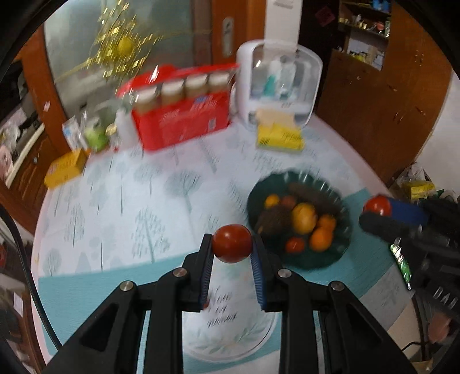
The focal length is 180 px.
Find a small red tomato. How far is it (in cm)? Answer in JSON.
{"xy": [232, 242], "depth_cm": 10.3}
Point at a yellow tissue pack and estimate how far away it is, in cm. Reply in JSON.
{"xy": [277, 135], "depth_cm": 44.3}
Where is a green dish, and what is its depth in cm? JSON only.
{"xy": [275, 183], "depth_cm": 39.0}
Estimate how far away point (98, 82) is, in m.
0.395
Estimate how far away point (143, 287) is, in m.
0.071
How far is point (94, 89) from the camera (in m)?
0.404
